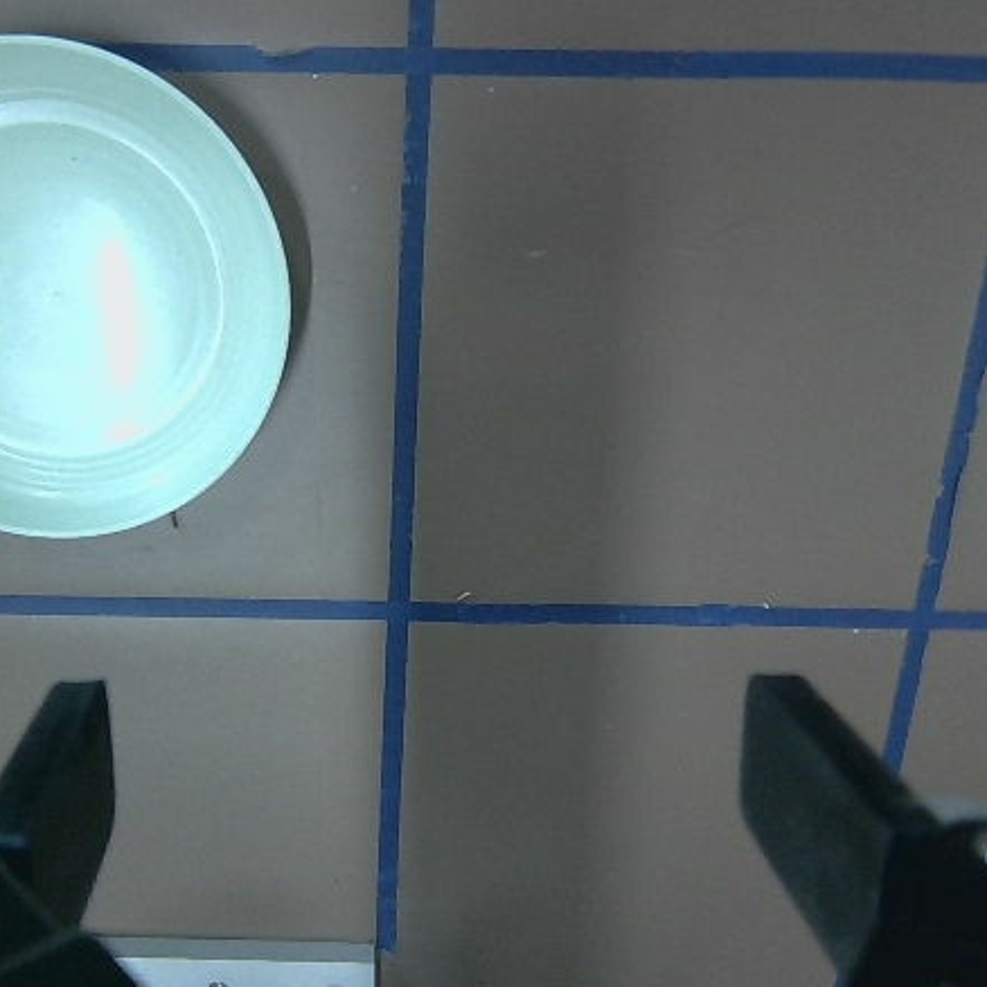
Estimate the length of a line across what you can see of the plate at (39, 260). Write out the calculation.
Actual size ≈ 19.5 cm
Edge pixels: (39, 37), (39, 535)
Size in pixels = 535 - 37 = 498 px
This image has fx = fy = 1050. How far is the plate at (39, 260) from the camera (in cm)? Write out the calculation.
Distance = focal length × actual size / size in pixels = 1050 × 19.5 / 498 = 41.1 cm
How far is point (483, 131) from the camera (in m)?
0.41
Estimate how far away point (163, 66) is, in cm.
40.6
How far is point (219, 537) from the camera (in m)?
0.47
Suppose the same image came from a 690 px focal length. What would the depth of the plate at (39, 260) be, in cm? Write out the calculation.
Distance = focal length × actual size / size in pixels = 690 × 19.5 / 498 = 27.0 cm
